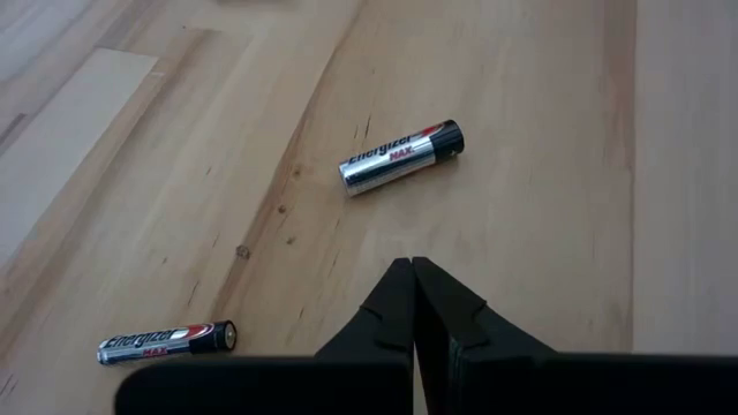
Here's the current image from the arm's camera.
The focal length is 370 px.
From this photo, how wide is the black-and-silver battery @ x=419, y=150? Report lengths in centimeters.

~1.4 centimeters

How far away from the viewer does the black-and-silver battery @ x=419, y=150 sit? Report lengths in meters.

~0.144 meters

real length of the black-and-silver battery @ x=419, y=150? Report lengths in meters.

~0.050 meters

